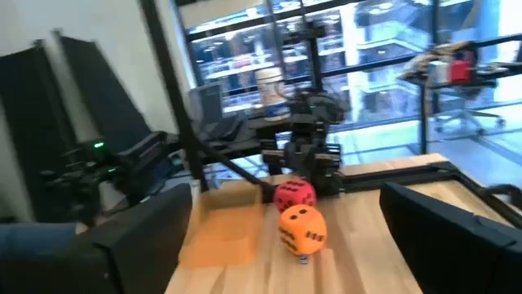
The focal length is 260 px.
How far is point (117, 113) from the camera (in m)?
2.682
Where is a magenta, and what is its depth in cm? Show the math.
Position in the image: (294, 196)
Opposite edges: (273, 198), (314, 190)
Apparent size = √((314 − 273)² + (198 − 190)²) = 42 px
Real size ≈ 11.0 cm
Distance from the camera = focal length × real size ÷ apparent size = 260 × 11.0 ÷ 42 = 68.1 cm
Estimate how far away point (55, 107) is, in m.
2.369
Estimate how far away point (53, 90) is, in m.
2.357
